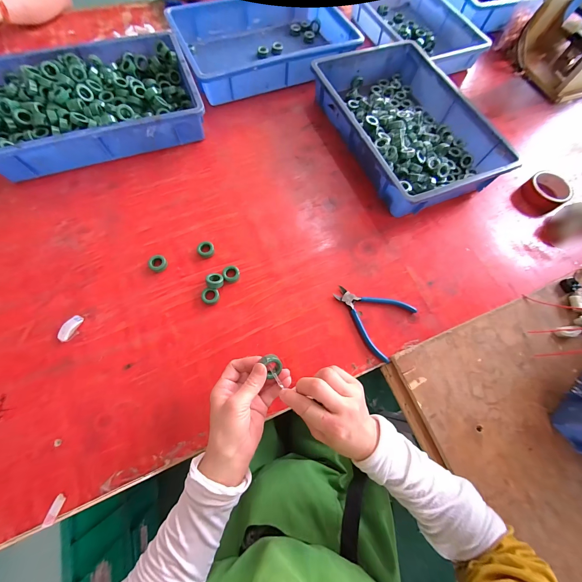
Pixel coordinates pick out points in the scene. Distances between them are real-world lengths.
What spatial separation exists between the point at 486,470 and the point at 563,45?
1183 millimetres

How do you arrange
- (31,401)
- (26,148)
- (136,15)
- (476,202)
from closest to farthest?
(31,401), (26,148), (476,202), (136,15)

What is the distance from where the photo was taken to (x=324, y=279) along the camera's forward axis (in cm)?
49.8

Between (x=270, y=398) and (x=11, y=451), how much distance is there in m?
0.386

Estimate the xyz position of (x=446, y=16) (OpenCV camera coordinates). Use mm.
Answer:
(461, -813, 770)

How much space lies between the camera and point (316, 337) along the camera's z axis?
458mm

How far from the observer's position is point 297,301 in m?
0.477

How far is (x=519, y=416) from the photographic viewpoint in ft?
1.401

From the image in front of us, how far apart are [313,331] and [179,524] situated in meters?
0.300

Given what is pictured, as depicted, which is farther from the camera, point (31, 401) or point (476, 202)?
point (476, 202)

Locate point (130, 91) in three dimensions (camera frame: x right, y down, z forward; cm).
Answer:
(-35.2, -43.7, 57.0)

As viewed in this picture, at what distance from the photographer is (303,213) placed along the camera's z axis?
1.775ft

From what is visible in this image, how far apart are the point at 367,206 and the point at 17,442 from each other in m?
0.714

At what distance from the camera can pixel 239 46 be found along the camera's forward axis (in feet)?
2.349

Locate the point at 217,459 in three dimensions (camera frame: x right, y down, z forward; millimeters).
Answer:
(-80, 183, 285)

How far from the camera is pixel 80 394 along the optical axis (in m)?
0.407

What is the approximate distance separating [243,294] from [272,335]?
9.2 cm

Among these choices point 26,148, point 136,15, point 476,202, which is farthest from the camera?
point 136,15

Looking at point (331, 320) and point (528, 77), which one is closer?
point (331, 320)

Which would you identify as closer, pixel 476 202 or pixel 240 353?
pixel 240 353

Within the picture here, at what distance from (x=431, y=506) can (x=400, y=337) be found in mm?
239

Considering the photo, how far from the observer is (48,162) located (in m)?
0.516

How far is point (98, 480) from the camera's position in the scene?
0.372m
